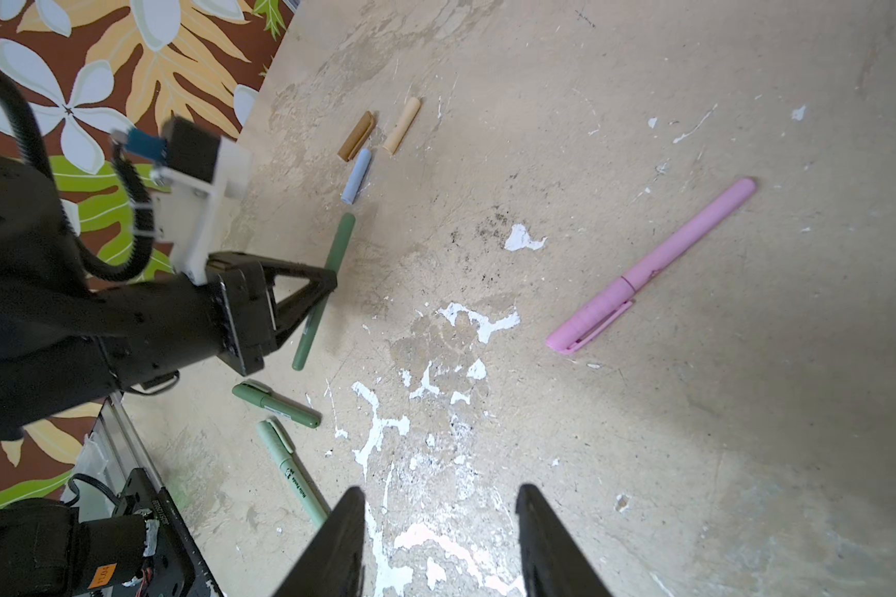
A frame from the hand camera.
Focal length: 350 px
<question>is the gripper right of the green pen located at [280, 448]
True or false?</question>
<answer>True</answer>
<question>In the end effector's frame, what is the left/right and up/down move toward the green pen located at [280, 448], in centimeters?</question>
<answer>left by 14 / down by 17</answer>
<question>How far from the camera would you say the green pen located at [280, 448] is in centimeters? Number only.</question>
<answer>33</answer>
